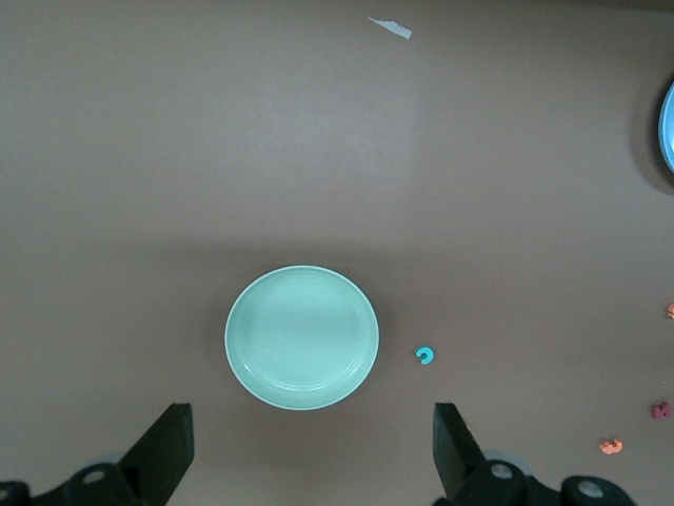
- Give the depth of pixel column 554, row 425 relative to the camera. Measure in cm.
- 60.6 cm
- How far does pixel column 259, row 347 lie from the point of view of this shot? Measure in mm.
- 544 mm
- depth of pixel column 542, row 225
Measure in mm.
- 551 mm
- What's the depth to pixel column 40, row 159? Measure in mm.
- 489 mm
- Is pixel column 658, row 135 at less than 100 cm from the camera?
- Yes
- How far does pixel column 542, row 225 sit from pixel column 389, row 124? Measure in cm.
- 24.9 cm
